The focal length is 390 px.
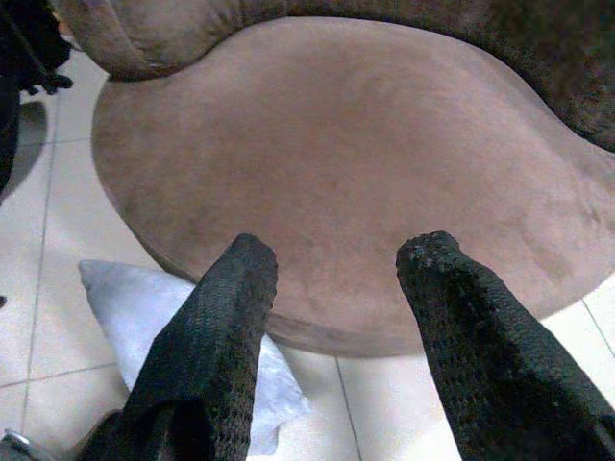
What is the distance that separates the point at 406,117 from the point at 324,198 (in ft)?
0.583

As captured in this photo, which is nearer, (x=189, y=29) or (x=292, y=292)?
(x=292, y=292)

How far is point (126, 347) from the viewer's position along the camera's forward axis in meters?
0.419

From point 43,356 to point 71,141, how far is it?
21.71 inches

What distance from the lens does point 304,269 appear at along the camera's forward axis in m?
0.427

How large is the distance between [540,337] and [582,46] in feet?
2.108

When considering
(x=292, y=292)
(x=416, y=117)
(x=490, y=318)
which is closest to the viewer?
(x=490, y=318)

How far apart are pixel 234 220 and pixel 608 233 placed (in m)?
0.477

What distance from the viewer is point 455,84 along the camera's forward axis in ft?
1.884

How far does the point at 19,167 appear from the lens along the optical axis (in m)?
0.962

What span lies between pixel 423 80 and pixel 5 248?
94.4 cm

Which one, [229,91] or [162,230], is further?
[229,91]

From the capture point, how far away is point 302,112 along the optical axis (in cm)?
51.0

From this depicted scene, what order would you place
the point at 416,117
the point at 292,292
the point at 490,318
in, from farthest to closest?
the point at 416,117
the point at 292,292
the point at 490,318

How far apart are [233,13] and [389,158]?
0.363 metres

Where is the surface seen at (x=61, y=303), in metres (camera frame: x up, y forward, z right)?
(-0.160, 0.808, -0.520)

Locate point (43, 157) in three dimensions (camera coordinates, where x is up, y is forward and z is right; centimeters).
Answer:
(18.1, 98.2, -67.6)

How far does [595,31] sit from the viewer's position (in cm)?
51.2

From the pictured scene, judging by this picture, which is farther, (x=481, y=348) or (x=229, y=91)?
(x=229, y=91)

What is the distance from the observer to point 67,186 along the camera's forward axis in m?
0.942

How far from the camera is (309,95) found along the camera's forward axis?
0.529 meters

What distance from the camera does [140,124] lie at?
0.521 meters

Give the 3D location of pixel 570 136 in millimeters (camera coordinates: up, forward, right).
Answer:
(136, 565, 390)
